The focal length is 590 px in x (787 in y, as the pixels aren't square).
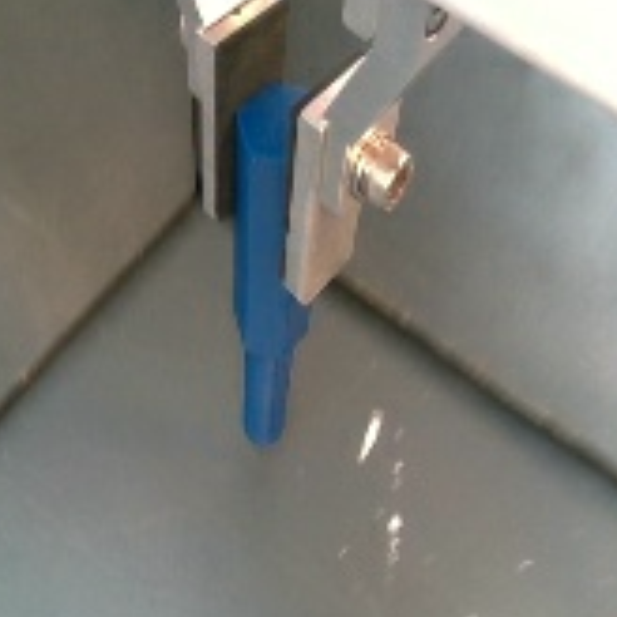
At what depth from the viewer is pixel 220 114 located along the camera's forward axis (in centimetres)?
13.4

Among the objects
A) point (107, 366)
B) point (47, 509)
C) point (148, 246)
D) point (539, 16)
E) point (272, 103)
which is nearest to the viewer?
point (539, 16)

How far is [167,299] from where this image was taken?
0.257 m

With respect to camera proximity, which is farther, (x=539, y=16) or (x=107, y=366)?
(x=107, y=366)

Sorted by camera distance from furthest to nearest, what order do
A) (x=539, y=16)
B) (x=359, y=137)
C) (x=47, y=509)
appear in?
(x=47, y=509) → (x=359, y=137) → (x=539, y=16)

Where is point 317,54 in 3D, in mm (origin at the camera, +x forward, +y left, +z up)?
(261, -4, 82)

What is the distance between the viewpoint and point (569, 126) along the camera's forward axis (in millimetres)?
229

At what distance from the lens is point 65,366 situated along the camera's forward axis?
0.768ft

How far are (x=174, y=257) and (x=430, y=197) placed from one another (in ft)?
0.374

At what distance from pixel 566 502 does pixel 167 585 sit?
0.144 metres

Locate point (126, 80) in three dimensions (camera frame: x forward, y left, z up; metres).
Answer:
(0.259, 0.081, 0.076)

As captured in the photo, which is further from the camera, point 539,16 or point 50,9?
point 50,9

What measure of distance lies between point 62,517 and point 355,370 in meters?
0.122

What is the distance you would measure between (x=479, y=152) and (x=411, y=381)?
0.237 ft

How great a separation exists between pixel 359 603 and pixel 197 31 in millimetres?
144

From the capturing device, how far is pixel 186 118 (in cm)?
28.0

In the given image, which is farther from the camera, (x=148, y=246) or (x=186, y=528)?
(x=148, y=246)

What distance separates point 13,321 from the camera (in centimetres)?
21.9

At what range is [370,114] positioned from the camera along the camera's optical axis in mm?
109

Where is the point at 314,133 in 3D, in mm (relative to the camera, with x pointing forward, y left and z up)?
(114, -1, 25)

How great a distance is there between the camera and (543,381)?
8.98 inches

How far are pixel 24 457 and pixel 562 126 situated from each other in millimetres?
221

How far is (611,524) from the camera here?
22.0 centimetres
